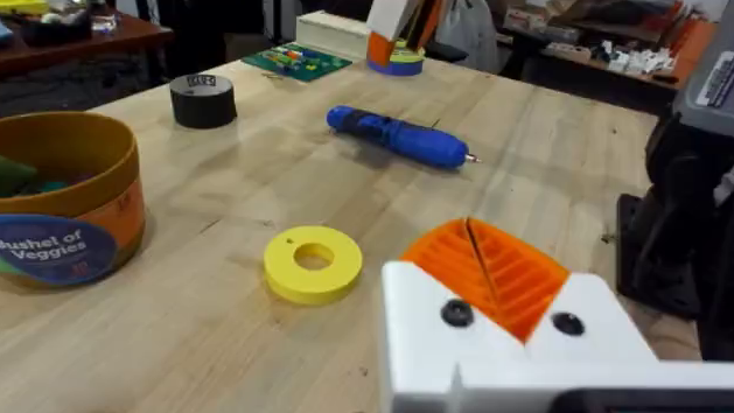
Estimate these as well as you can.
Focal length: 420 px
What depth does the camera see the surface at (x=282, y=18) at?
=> 9.1ft
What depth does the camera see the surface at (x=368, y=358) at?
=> 1.1ft
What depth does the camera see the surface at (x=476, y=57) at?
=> 5.3ft
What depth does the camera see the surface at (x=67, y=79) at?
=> 9.3ft
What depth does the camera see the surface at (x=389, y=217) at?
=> 1.6ft
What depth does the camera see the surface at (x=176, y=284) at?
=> 1.2ft
